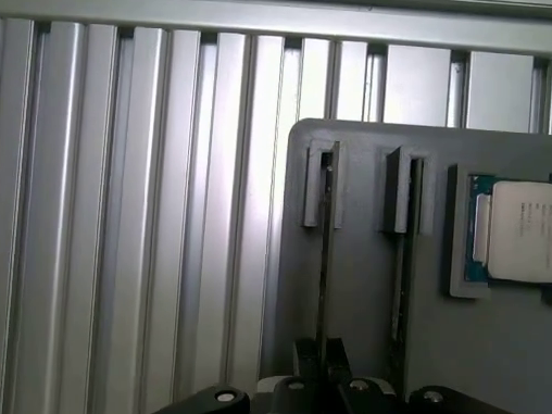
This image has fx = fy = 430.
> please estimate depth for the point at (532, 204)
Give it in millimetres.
175
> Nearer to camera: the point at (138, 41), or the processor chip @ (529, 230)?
processor chip @ (529, 230)
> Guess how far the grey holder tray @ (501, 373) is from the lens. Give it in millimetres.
184
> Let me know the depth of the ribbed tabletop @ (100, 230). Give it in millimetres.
201
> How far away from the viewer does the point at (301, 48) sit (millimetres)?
207
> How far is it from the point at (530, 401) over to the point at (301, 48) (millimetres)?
193
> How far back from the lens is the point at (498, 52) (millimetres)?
203
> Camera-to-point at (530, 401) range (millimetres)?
183
